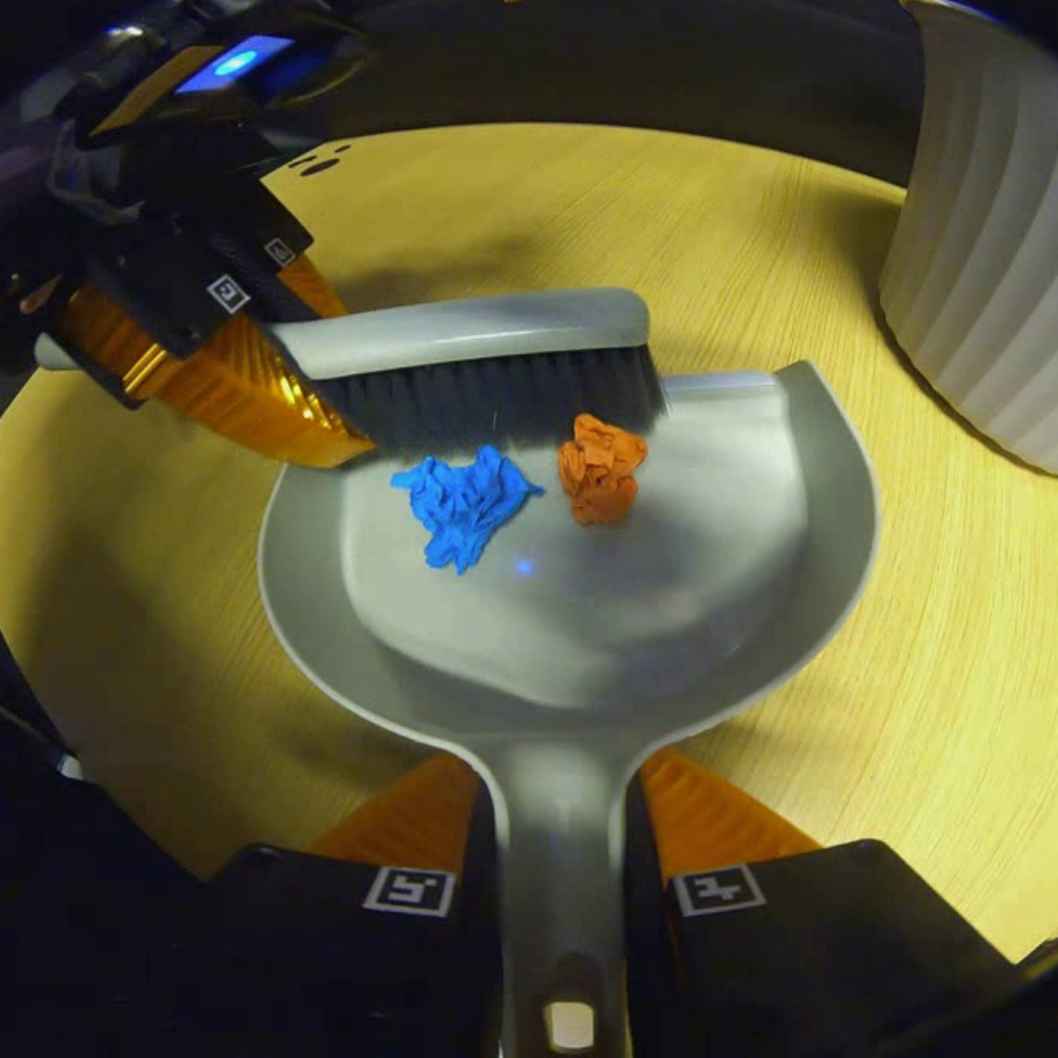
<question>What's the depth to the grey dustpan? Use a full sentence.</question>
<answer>From the lens, the grey dustpan is about 6.2 in away.</answer>
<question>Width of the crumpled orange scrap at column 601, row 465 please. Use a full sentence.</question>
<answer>The estimated width of the crumpled orange scrap at column 601, row 465 is 1.1 in.</answer>
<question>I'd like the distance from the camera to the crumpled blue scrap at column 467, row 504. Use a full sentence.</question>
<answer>The distance between the lens and the crumpled blue scrap at column 467, row 504 is 6.8 in.</answer>
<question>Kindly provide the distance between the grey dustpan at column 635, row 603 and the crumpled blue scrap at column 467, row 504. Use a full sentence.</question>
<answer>distance from the grey dustpan to the crumpled blue scrap at column 467, row 504 is roughly 2.7 in</answer>
